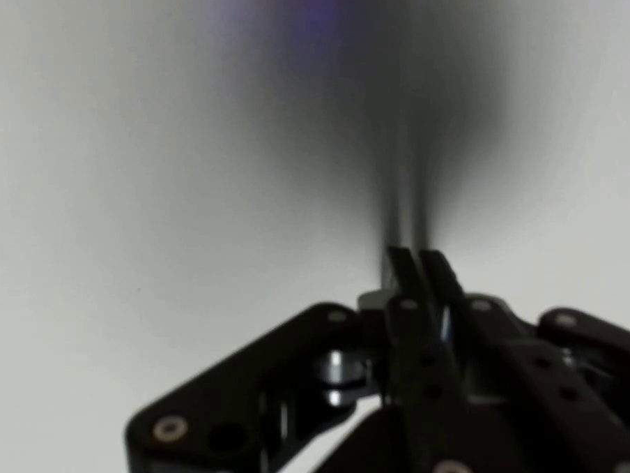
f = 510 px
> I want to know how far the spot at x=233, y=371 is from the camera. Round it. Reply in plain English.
The depth is 10 centimetres.
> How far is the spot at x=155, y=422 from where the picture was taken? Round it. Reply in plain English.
9 centimetres or so.
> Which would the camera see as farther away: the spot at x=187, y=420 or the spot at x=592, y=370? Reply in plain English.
The spot at x=592, y=370 is further away.
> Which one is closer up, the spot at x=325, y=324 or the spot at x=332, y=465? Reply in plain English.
The spot at x=332, y=465 is nearer the lens.
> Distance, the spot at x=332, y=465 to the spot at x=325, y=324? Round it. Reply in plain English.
Around 4 centimetres.
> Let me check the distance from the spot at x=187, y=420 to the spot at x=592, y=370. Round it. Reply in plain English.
It's about 9 centimetres.
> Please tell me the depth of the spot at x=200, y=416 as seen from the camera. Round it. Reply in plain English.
Somewhere near 9 centimetres.
